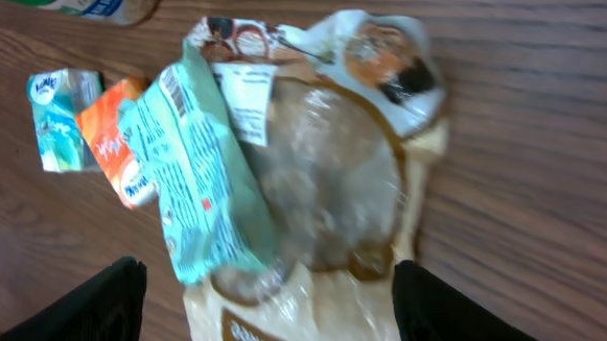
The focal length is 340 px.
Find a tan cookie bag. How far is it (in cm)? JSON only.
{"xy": [364, 174], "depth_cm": 15.0}
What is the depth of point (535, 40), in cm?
13.9
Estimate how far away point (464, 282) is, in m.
0.164
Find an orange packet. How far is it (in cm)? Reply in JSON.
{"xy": [116, 148], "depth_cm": 21.9}
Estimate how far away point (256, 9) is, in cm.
19.3
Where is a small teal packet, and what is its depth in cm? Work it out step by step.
Pixel: (54, 117)
Edge pixels: (65, 68), (65, 172)
Span in pixels = 172 - 68 = 104 px
Actual span ≈ 7.6 cm
Distance from the camera = focal length * actual span / span in pixels = 340 * 7.6 / 104 = 24.8 cm
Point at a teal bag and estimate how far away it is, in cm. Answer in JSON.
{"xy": [195, 174], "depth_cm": 16.8}
